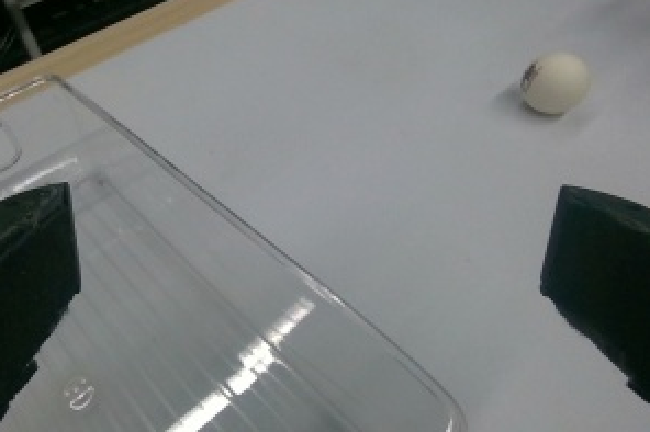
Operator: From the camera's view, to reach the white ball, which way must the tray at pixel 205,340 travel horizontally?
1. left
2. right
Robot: 2
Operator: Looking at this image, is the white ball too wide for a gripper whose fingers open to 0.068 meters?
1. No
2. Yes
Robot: 1
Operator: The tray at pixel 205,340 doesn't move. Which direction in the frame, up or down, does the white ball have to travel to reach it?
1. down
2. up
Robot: 1
